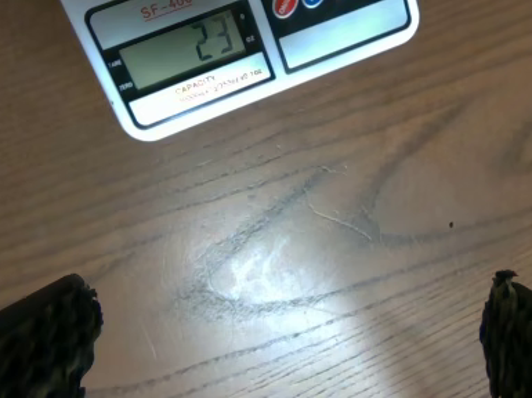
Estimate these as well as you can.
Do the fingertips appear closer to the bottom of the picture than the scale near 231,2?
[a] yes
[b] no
[a] yes
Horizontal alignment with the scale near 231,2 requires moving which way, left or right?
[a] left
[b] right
[a] left
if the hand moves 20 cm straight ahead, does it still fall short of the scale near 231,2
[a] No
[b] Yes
[a] No
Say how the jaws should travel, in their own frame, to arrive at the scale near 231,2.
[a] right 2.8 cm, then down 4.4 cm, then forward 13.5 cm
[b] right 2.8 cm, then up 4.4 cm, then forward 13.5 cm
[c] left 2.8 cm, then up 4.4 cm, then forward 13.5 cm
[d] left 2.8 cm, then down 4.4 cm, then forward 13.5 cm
[c] left 2.8 cm, then up 4.4 cm, then forward 13.5 cm
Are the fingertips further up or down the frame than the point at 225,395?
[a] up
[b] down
[a] up
